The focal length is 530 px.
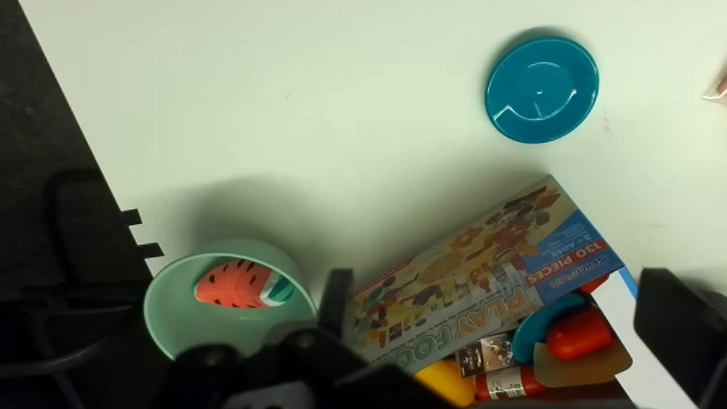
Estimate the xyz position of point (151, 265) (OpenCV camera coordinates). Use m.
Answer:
(-0.233, 0.068, 0.593)

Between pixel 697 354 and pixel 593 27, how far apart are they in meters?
0.393

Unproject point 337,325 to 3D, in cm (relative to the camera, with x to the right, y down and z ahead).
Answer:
(-0.6, 2.9, 12.6)

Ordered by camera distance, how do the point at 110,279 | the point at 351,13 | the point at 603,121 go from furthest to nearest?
the point at 110,279
the point at 603,121
the point at 351,13

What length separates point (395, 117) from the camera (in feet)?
1.624

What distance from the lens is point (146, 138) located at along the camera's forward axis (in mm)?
518

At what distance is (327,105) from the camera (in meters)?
0.493

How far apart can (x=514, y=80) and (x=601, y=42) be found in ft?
0.261

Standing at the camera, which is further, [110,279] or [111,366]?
[110,279]

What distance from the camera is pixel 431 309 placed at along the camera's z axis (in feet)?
1.511

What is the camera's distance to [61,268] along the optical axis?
155.3 centimetres

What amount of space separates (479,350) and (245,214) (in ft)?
0.957

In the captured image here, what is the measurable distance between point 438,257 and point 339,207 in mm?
114

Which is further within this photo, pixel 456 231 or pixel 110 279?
pixel 110 279

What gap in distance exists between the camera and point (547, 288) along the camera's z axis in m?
0.393

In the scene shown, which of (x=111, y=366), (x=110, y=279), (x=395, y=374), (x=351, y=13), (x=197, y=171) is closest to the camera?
(x=395, y=374)

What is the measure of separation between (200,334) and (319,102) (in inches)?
10.79

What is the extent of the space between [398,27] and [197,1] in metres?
0.170

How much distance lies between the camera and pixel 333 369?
104 millimetres

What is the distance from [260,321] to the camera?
59.4 centimetres

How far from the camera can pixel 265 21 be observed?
0.459 metres

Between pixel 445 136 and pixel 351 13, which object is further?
pixel 445 136

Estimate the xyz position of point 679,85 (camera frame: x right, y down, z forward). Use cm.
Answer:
(28.8, -10.8, 46.7)
